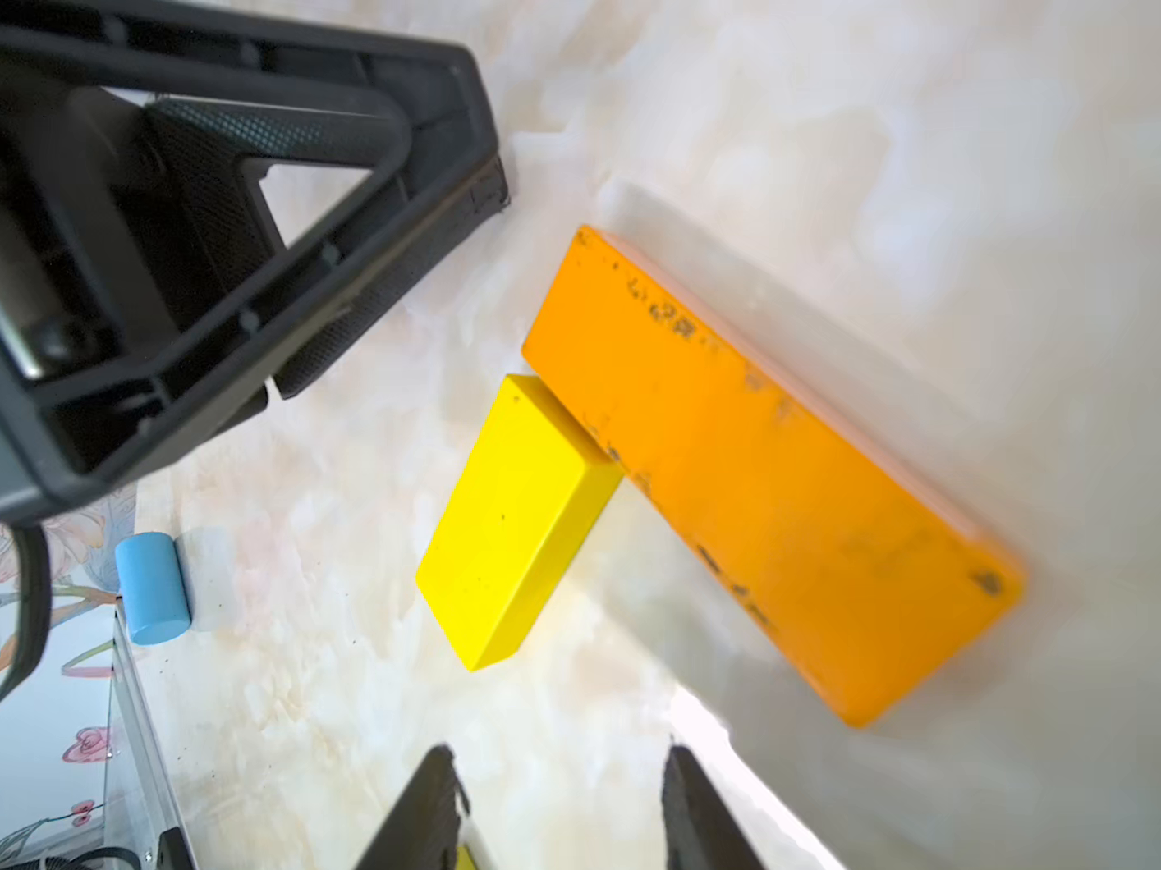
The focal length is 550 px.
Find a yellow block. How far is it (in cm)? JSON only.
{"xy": [539, 480], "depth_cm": 11.1}
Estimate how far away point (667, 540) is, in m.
0.109
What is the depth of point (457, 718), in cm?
15.6
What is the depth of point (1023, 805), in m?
0.074
